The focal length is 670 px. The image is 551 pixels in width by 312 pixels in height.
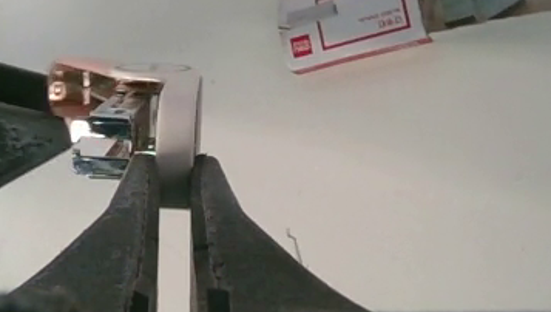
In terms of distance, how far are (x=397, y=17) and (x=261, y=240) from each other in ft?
0.722

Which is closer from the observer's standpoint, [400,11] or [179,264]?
[179,264]

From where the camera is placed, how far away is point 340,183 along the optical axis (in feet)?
1.029

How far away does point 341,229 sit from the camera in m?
0.310

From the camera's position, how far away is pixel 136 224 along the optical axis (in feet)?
0.329

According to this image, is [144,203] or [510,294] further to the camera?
[510,294]

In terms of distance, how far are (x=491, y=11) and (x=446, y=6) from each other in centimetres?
1.9

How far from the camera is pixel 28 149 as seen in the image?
0.218m

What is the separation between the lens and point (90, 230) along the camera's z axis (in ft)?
0.322

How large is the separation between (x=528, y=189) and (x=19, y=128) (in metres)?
0.194

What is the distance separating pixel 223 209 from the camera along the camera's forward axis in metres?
0.109

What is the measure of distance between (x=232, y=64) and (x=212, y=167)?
229 millimetres

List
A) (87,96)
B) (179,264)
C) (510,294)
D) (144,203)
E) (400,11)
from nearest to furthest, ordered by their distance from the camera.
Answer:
(179,264), (144,203), (87,96), (510,294), (400,11)

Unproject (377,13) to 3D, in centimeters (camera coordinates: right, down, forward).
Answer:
(4.5, -6.5, 30.2)

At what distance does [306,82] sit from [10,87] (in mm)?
148

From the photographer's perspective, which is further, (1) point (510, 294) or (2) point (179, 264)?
(1) point (510, 294)

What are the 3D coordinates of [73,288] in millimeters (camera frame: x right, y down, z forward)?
(-24, 15, 77)

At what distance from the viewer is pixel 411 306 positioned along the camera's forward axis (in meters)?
0.290

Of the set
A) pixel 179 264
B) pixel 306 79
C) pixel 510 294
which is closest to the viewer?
pixel 179 264

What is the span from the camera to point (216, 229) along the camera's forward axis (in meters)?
0.101

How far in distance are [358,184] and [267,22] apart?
10.1 cm

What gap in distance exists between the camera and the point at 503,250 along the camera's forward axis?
0.276m

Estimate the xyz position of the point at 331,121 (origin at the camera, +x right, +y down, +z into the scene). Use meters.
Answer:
(0.025, -0.017, 0.321)
